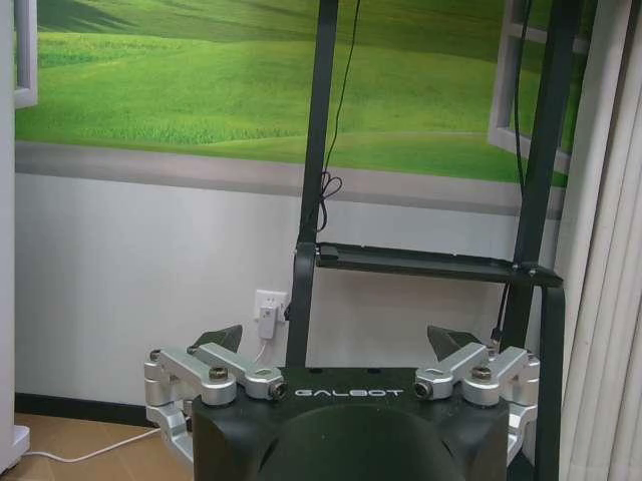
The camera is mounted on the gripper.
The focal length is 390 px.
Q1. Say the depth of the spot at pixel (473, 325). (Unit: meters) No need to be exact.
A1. 1.05

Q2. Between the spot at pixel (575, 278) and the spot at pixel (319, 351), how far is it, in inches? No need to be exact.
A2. 26

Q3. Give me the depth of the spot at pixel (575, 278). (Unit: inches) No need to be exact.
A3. 35

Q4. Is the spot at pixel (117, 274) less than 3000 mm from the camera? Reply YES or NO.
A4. YES

